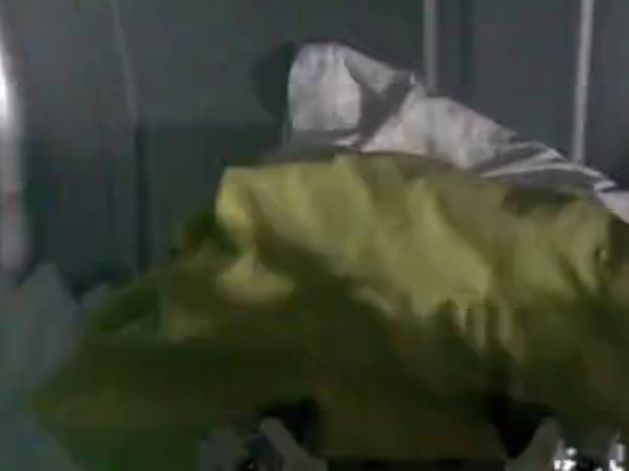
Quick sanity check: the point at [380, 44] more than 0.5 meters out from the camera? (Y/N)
N
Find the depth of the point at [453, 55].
approximately 0.284 meters
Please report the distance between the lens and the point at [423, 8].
approximately 0.286 meters
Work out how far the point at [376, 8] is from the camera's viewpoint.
approximately 0.287 meters
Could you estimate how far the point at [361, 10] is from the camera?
approximately 0.289 meters
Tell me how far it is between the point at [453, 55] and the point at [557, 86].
approximately 0.060 meters
